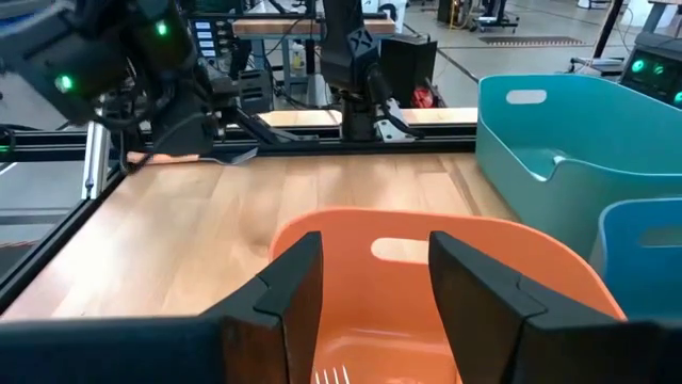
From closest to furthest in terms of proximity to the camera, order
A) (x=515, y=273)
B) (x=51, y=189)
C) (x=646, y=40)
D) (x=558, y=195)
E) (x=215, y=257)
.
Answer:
(x=515, y=273), (x=558, y=195), (x=215, y=257), (x=51, y=189), (x=646, y=40)

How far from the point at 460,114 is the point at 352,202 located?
0.330 meters

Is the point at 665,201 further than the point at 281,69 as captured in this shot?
No

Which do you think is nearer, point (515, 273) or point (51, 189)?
point (515, 273)

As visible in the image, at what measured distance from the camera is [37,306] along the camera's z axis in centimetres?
30.9

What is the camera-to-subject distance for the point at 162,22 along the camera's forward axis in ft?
0.927

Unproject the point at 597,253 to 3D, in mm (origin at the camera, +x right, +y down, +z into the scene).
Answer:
(166, 41, 221)

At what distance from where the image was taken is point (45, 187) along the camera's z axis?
46.9 centimetres

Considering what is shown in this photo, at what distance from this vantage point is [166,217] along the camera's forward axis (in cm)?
41.6

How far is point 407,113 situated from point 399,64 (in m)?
1.782

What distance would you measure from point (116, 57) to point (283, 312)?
302 millimetres

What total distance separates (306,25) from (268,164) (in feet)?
4.371

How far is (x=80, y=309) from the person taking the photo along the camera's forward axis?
12.07 inches

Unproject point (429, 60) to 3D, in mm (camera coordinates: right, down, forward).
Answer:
(619, -875, 2357)

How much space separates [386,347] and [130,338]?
0.265 m

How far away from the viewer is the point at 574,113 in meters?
0.501

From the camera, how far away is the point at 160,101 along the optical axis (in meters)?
0.324

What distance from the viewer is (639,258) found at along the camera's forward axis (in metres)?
0.260

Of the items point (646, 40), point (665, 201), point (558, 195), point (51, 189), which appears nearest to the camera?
point (665, 201)

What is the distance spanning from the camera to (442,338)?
269mm

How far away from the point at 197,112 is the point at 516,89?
42.9cm

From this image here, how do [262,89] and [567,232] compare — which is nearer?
[567,232]

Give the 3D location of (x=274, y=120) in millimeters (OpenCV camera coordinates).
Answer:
(-118, -125, 632)
